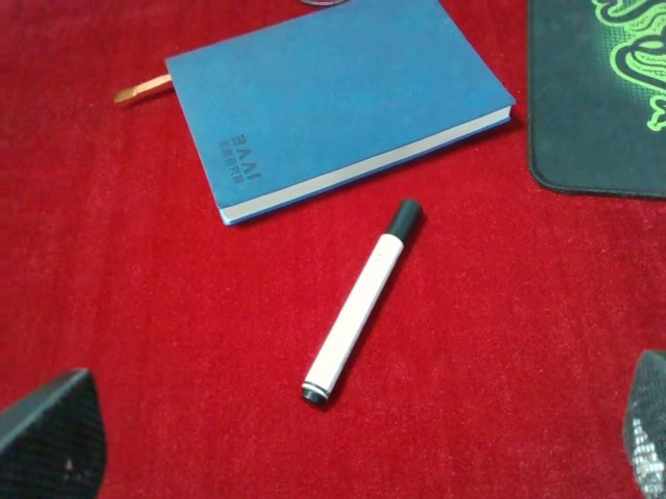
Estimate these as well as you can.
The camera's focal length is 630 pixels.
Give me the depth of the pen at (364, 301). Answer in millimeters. 390 millimeters
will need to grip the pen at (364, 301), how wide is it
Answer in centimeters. 1.7 centimeters
